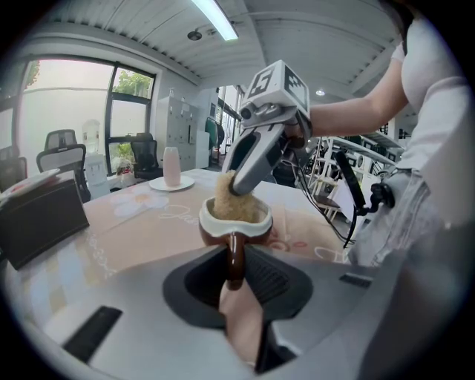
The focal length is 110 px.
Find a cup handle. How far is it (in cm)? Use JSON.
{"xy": [236, 264], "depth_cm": 9.4}
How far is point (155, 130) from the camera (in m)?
1.871
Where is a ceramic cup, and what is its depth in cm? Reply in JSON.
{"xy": [234, 234], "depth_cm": 11.0}
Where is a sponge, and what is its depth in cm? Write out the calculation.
Pixel: (230, 208)
Edges: (215, 193), (255, 198)
Apparent size = √((255 - 215)² + (198 - 193)²) = 40 px
Actual size ≈ 5.2 cm
Depth = focal length · actual size / apparent size = 110 · 5.2 / 40 = 14.3 cm
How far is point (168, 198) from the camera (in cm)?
27.3
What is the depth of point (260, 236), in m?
0.121
